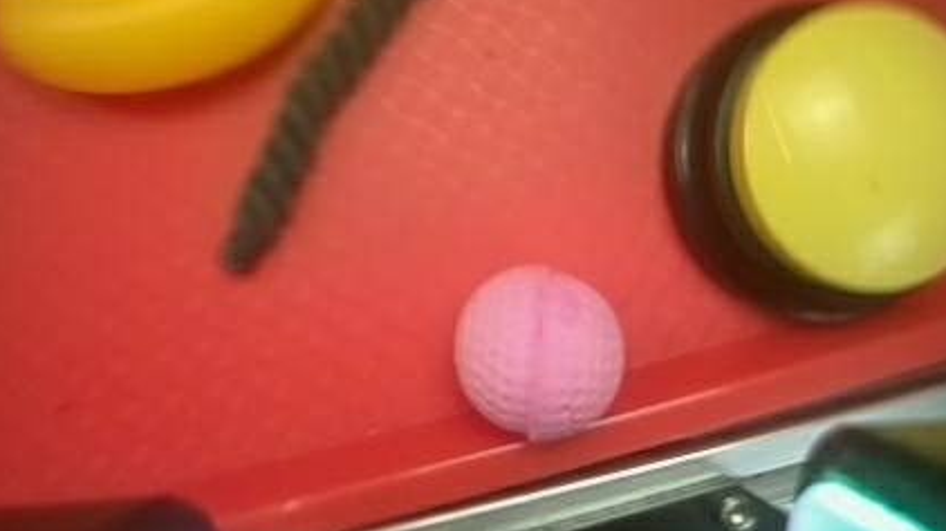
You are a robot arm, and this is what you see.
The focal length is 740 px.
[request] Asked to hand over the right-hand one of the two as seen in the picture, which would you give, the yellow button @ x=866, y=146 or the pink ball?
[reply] The yellow button
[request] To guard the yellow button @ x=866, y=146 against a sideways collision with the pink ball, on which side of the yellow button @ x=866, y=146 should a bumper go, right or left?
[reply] Left
